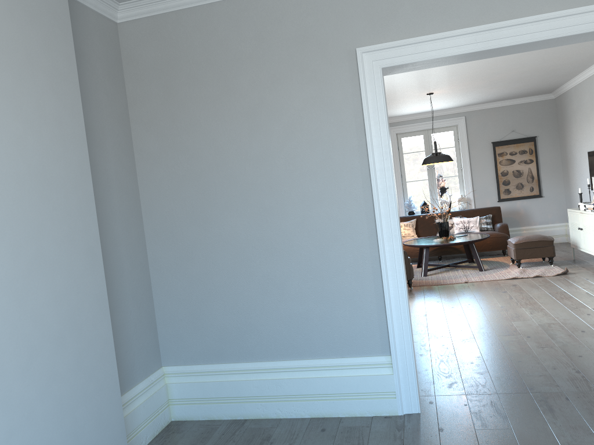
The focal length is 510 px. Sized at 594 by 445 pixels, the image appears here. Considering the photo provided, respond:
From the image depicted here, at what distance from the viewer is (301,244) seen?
3197mm

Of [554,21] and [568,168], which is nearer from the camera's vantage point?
[554,21]

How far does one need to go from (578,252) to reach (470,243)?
2.05 metres

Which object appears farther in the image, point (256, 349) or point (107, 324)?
point (256, 349)

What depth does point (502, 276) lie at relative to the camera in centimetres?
689

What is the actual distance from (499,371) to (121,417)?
2515 millimetres

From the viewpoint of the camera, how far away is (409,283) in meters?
6.83

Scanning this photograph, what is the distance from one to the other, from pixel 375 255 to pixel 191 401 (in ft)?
5.08

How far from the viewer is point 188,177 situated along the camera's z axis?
10.9 feet

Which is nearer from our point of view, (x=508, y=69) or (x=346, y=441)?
(x=346, y=441)

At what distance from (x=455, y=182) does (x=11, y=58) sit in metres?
8.93

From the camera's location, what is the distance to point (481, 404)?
3.10m

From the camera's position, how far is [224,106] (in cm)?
325

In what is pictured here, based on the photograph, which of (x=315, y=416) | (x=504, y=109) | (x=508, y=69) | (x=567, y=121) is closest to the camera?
(x=315, y=416)

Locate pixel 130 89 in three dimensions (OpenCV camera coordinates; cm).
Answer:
(-110, -85, 339)

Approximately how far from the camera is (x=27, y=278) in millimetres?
1992

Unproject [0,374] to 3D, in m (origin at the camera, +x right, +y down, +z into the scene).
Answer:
(-1.05, 0.55, 1.82)

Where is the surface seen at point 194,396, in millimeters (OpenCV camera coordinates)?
(-675, 1161, 3373)

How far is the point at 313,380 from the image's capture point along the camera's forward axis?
3.19 metres

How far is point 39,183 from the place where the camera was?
83.1 inches

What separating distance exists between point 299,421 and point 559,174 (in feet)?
26.9

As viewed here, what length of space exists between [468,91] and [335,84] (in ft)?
18.8

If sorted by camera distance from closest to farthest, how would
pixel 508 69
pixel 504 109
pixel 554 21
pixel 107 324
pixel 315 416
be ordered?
pixel 107 324 < pixel 554 21 < pixel 315 416 < pixel 508 69 < pixel 504 109
